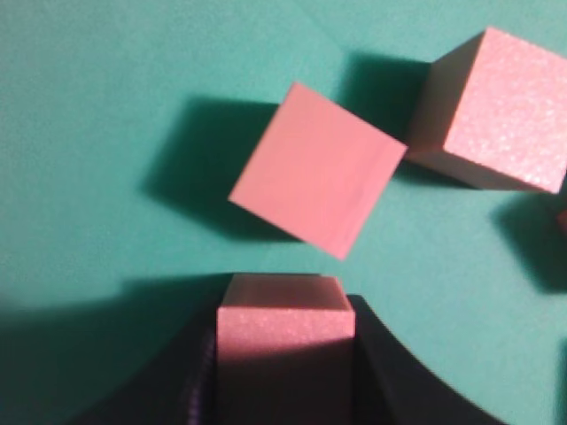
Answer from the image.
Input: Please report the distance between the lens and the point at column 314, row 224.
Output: 100 mm
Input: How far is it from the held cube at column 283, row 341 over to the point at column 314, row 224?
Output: 27 mm
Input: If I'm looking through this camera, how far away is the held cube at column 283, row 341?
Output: 97 mm
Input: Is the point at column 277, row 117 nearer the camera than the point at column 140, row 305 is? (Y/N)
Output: Y
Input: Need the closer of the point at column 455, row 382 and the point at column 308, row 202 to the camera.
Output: the point at column 308, row 202
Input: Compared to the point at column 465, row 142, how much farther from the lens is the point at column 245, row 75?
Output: 25 mm
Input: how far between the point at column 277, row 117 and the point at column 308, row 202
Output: 21 mm
